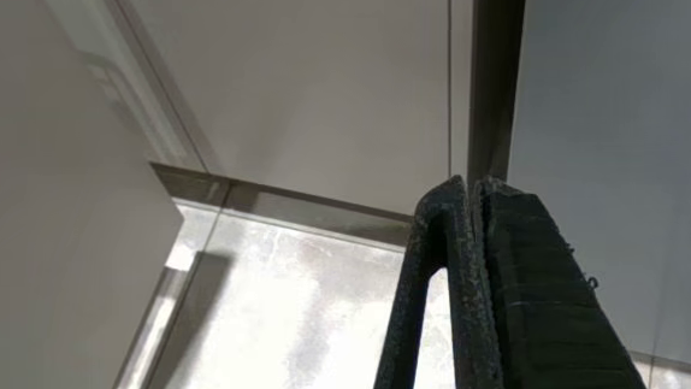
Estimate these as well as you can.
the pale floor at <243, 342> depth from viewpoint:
95.6 cm.
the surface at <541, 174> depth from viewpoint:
60.9 cm.
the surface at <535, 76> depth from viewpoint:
50.8 cm.
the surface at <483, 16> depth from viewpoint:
60.7 cm.
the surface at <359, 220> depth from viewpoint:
101.1 cm.
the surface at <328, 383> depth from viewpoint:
92.0 cm.
